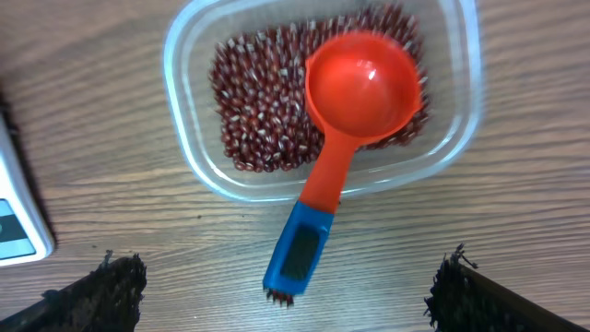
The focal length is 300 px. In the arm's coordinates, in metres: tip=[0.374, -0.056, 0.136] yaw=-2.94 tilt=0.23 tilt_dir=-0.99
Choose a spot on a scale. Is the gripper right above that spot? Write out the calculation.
Scale: at (28, 244)
Where the gripper would land: (303, 206)
Offset right in the image ≈ -0.244 m
Offset up in the image ≈ -0.072 m
Image right, in the arm's axes = (cos(yaw), sin(yaw)) = (cos(-2.94), sin(-2.94)) = (-0.980, -0.200)
Image up, in the arm's axes = (-sin(yaw), cos(yaw)) = (0.200, -0.980)
Move = offset right · image right + offset up · image up = -0.244 · (-0.980, -0.200) + (-0.072) · (0.200, -0.980) = (0.225, 0.119) m
New position = tip + move = (0.374, -0.056) + (0.225, 0.119) = (0.599, 0.063) m
Distance to move = √(0.225² + 0.119²) = 0.255 m
Lined up (within 0.02 m)? 0.255 ≥ 0.02, so no
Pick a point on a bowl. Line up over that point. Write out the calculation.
Bowl: at (209, 21)
Where the gripper would land: (303, 206)
Offset right in the image ≈ -0.053 m
Offset up in the image ≈ 0.095 m
Image right, in the arm's axes = (cos(yaw), sin(yaw)) = (cos(-2.94), sin(-2.94)) = (-0.980, -0.200)
Image up, in the arm's axes = (-sin(yaw), cos(yaw)) = (0.200, -0.980)
Move = offset right · image right + offset up · image up = -0.053 · (-0.980, -0.200) + 0.095 · (0.200, -0.980) = (0.071, -0.083) m
New position = tip + move = (0.374, -0.056) + (0.071, -0.083) = (0.445, -0.139) m
Distance to move = √(0.071² + (-0.083)²) = 0.109 m
Already lined up (within 0.02 m)? 0.109 ≥ 0.02, so no
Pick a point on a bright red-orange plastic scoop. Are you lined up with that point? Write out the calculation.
Bright red-orange plastic scoop: at (361, 78)
Where the gripper would land: (303, 206)
Offset right in the image ≈ 0.033 m
Offset up in the image ≈ 0.067 m
Image right, in the arm's axes = (cos(yaw), sin(yaw)) = (cos(-2.94), sin(-2.94)) = (-0.980, -0.200)
Image up, in the arm's axes = (-sin(yaw), cos(yaw)) = (0.200, -0.980)
Move = offset right · image right + offset up · image up = 0.033 · (-0.980, -0.200) + 0.067 · (0.200, -0.980) = (-0.019, -0.072) m
New position = tip + move = (0.374, -0.056) + (-0.019, -0.072) = (0.355, -0.128) m
Distance to move = √((-0.019)² + (-0.072)²) = 0.074 m
Lined up (within 0.02 m)? 0.074 ≥ 0.02, so no
